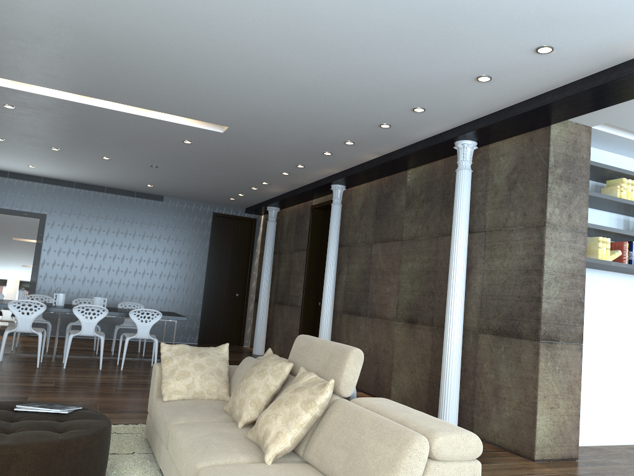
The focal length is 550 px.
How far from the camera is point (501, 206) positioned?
17.5 ft

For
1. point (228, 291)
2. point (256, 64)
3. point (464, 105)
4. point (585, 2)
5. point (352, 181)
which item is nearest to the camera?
point (585, 2)

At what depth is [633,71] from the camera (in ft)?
12.2

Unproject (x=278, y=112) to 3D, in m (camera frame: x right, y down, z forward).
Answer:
(-0.39, -1.26, 5.52)

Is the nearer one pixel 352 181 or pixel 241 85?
pixel 241 85

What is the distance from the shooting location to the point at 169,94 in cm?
529

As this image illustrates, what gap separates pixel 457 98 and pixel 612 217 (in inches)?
92.4

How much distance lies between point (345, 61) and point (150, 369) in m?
5.30

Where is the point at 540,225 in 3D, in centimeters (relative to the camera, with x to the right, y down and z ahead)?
(198, -11, 485)

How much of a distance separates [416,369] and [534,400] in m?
1.75

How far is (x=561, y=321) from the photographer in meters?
4.80

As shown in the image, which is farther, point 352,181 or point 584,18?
point 352,181

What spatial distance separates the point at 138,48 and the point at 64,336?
783 centimetres

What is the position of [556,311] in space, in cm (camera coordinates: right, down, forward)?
(209, 64, 478)

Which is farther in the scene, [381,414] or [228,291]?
[228,291]

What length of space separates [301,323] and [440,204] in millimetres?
4103

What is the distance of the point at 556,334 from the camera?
15.7 ft

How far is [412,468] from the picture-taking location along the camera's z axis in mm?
2116

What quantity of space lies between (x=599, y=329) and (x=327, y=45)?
3944 mm

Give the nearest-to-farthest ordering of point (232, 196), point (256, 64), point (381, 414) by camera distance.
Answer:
point (381, 414), point (256, 64), point (232, 196)

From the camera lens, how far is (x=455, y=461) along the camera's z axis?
87.6 inches

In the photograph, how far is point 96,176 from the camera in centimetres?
1000

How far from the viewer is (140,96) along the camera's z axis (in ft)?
17.9
